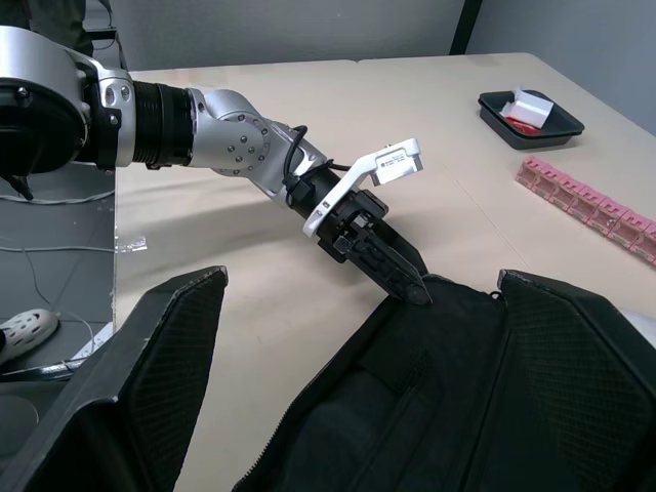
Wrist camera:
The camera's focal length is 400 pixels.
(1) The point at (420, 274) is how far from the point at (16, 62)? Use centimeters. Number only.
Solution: 30.2
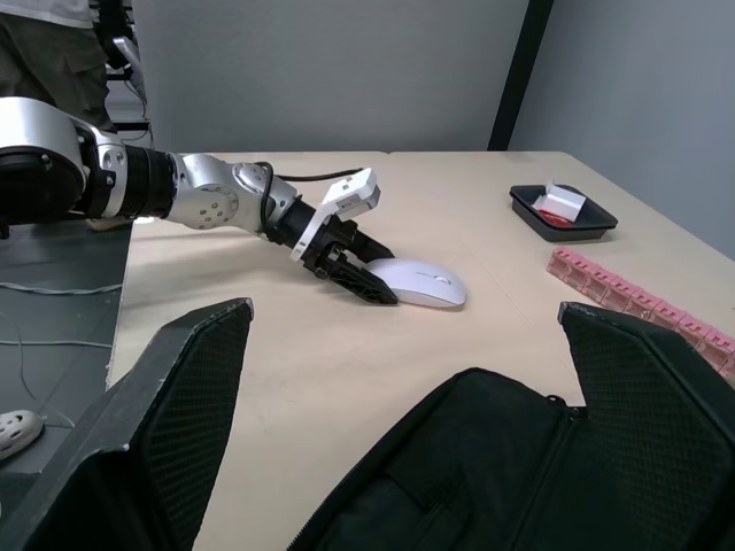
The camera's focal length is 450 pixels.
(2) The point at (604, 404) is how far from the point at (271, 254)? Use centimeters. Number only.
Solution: 43.0
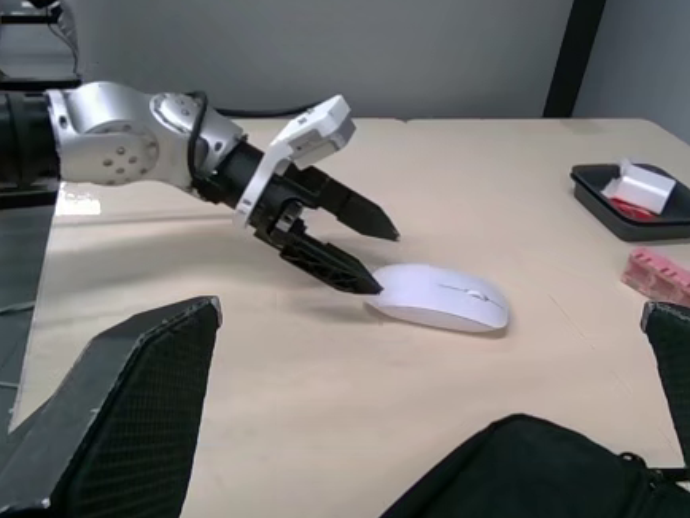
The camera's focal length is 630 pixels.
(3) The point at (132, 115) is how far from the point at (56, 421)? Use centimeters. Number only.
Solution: 39.6
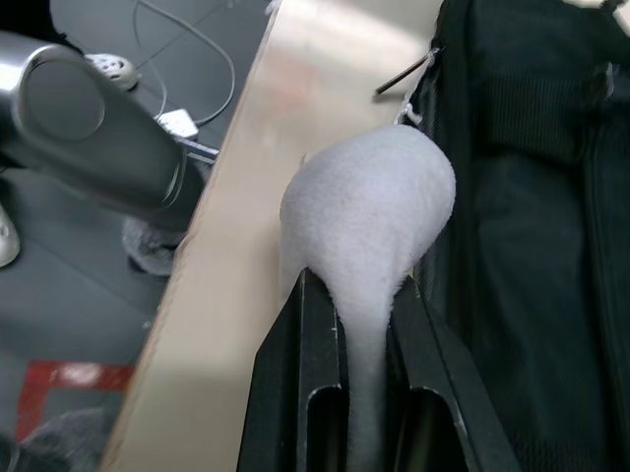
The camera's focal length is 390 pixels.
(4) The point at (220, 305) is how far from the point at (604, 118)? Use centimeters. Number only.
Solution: 14.3
